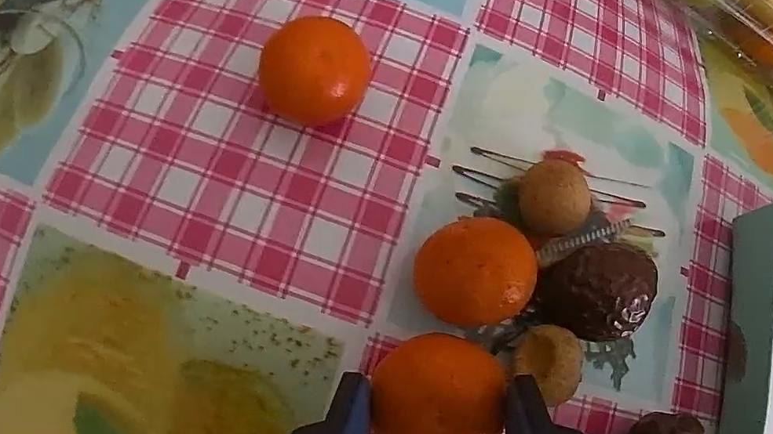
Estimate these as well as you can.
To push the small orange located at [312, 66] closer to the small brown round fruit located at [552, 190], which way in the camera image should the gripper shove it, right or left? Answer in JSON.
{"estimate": "right"}
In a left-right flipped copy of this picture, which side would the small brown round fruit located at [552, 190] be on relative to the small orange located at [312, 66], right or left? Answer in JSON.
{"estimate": "left"}
